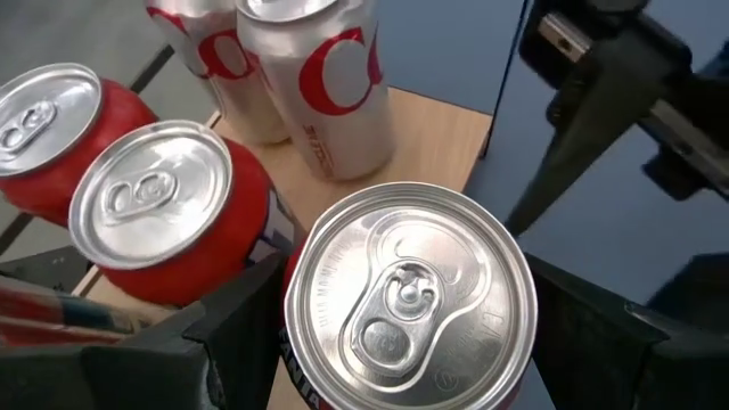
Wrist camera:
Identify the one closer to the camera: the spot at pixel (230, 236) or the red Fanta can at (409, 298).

red Fanta can at (409, 298)

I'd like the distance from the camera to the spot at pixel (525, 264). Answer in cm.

8.3

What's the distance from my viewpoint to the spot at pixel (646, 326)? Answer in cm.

6.3

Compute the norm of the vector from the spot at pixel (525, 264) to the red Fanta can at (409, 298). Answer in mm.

28

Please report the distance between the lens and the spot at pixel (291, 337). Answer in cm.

7.7

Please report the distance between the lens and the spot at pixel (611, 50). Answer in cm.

13.4

